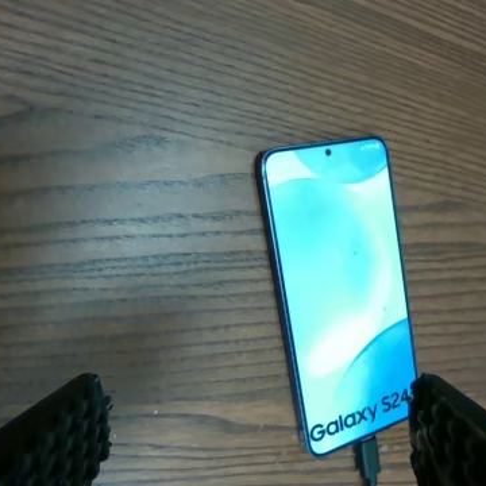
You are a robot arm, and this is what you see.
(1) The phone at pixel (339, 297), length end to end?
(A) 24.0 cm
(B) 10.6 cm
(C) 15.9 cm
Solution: (C)
